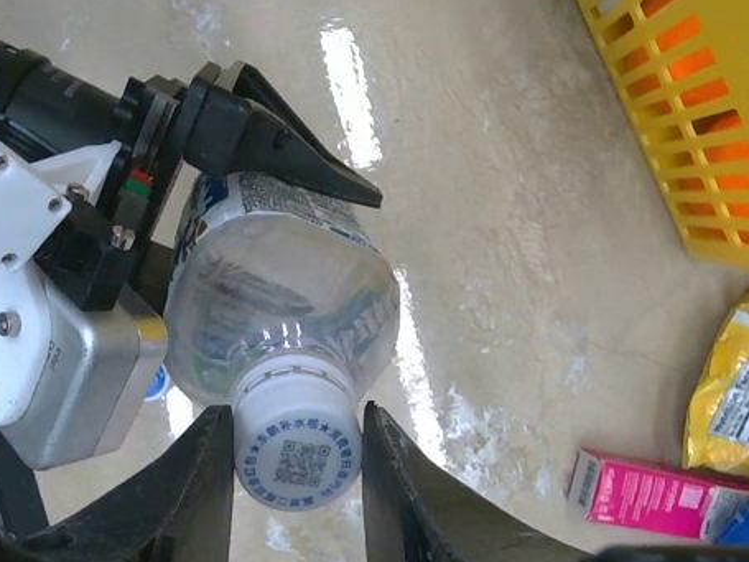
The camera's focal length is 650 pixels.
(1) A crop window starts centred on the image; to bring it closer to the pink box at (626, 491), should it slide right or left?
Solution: right
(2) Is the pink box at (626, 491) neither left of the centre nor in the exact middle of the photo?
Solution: yes
